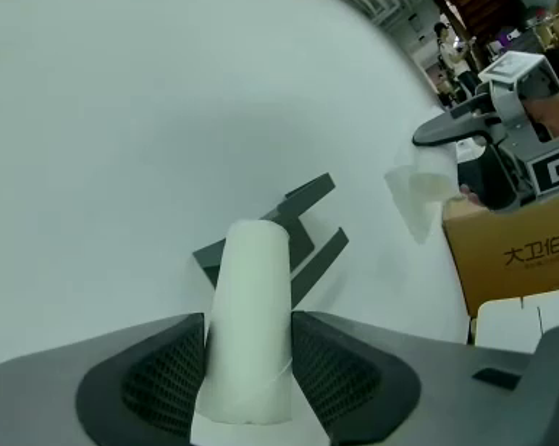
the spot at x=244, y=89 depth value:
0.347 metres
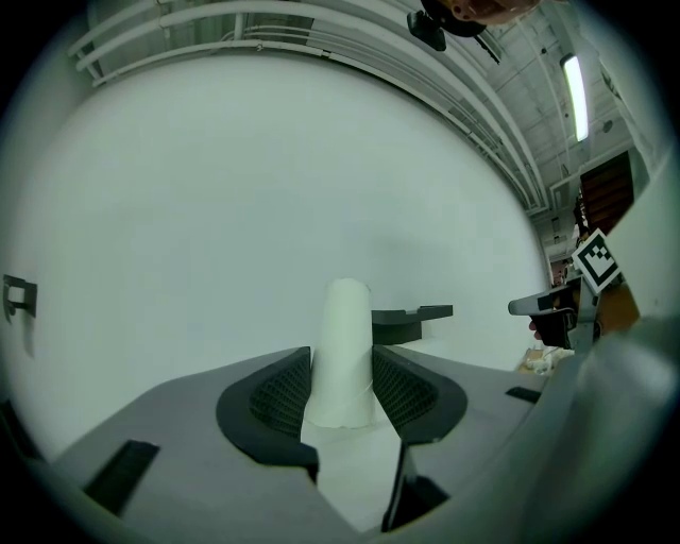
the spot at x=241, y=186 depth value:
0.283 metres
